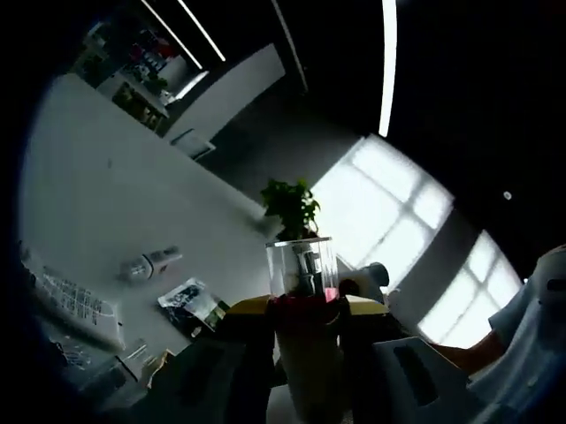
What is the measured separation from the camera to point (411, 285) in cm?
201.8

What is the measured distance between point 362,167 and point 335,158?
392 millimetres

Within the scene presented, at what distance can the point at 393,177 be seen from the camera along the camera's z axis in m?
2.355

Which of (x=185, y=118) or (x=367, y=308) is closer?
(x=367, y=308)

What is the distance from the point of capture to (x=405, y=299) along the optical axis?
1992 mm

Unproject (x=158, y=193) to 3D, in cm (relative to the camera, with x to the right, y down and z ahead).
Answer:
(-37.5, -6.4, 38.3)

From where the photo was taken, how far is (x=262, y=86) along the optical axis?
2277 millimetres

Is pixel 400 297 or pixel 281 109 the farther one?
pixel 281 109

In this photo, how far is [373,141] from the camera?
2504 mm

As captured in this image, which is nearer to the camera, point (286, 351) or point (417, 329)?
point (286, 351)

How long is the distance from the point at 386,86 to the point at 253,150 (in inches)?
82.87

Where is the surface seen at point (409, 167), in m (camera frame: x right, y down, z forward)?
(1.553, -0.728, 2.336)

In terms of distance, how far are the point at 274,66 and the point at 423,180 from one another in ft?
9.068

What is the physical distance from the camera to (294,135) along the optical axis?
268.6cm

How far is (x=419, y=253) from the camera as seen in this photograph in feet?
6.849

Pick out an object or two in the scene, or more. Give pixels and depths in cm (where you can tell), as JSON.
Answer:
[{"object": "clear cap", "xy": [300, 265]}, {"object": "fallen bottle", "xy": [151, 263], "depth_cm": 18.8}]

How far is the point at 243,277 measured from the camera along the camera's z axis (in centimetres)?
43.3

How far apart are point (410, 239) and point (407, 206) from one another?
454 mm
